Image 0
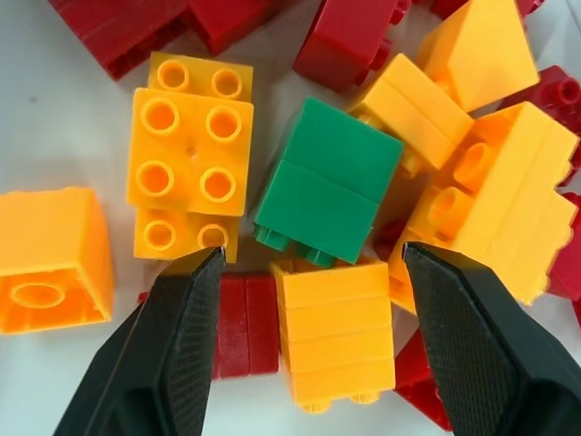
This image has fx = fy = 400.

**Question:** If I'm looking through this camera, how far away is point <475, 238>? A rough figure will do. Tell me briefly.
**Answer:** From the lens, point <475, 238> is about 11 centimetres away.

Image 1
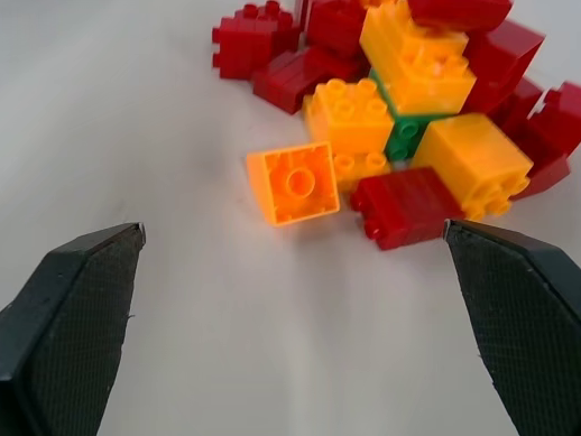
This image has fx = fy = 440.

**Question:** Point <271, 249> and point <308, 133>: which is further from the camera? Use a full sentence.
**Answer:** Of point <271, 249> and point <308, 133>, the more distant from the viewpoint is point <308, 133>.

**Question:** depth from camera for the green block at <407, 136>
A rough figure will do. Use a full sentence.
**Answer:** The green block at <407, 136> is at a depth of 21 centimetres.

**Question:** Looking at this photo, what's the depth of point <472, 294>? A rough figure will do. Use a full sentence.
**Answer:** From the look of it, point <472, 294> is 9 centimetres from the camera.

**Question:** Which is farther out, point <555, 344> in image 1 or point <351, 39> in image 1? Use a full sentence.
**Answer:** Depth comparison of point <555, 344> in image 1 and point <351, 39> in image 1: the farther is point <351, 39> in image 1.

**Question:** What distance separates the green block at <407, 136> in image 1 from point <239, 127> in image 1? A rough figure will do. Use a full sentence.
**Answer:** A string stretched from the green block at <407, 136> in image 1 to point <239, 127> in image 1 would measure 9 centimetres.

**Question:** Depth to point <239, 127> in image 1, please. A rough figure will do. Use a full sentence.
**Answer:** The z-distance from the camera to point <239, 127> in image 1 is 24 centimetres.

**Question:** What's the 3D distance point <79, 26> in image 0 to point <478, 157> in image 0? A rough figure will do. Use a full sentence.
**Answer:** Point <79, 26> in image 0 and point <478, 157> in image 0 are 12 centimetres apart.

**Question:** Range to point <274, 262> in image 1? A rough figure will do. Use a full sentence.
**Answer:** The camera is separated from point <274, 262> in image 1 by 19 centimetres.

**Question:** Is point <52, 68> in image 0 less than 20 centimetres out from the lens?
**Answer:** yes

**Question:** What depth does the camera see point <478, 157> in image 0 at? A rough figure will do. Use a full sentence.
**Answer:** From where the picture was taken, point <478, 157> in image 0 is about 12 centimetres away.

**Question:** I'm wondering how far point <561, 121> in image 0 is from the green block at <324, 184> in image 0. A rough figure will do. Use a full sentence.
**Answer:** As the crow flies, the green block at <324, 184> in image 0 to point <561, 121> in image 0 is 9 centimetres.

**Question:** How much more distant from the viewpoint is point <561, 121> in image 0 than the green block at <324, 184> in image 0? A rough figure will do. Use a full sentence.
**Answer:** Measured from the camera, point <561, 121> in image 0 sits behind the green block at <324, 184> in image 0 by 3 centimetres.

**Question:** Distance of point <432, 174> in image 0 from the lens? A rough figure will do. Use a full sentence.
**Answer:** Point <432, 174> in image 0 appears at a camera distance of 14 centimetres.

